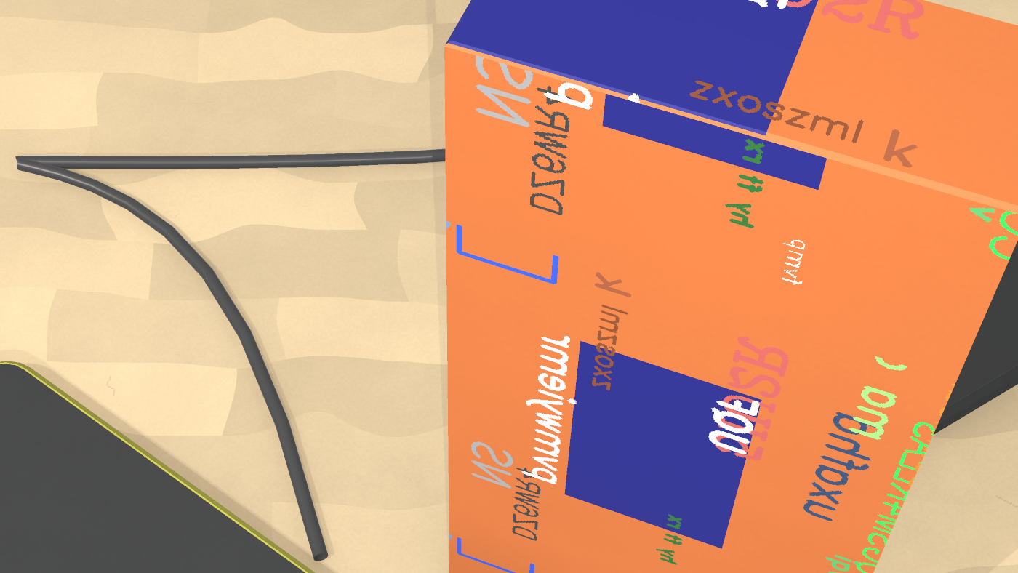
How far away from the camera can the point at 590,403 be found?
0.304m

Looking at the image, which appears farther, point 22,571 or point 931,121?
point 22,571

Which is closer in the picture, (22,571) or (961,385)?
(22,571)

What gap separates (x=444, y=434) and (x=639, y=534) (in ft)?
0.297

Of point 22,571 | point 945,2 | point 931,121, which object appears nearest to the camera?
point 931,121

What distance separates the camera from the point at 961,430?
41.7 cm

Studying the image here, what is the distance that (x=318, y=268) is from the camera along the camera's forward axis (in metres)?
0.443

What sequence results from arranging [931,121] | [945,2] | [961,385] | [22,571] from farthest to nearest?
[945,2] → [961,385] → [22,571] → [931,121]

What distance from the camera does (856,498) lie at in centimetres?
29.5

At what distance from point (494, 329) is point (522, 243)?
2.7 centimetres

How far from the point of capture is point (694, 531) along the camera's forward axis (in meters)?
0.325

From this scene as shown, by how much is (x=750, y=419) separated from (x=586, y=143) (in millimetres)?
67

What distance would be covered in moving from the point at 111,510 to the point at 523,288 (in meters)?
0.151

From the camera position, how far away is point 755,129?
23.5 centimetres

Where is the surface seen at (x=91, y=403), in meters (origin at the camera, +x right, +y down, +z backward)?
(-0.105, 0.030, -0.416)

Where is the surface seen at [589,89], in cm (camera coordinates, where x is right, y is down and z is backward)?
(1.2, -2.9, -24.0)

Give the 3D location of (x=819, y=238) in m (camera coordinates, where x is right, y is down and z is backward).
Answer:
(0.047, -0.007, -0.247)

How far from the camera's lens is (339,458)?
40.8cm

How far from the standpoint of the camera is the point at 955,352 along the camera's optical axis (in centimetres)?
25.5

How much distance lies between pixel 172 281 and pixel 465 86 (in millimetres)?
209

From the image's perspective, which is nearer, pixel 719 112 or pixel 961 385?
pixel 719 112

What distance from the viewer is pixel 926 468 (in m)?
0.410

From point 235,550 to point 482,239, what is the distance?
0.139 m
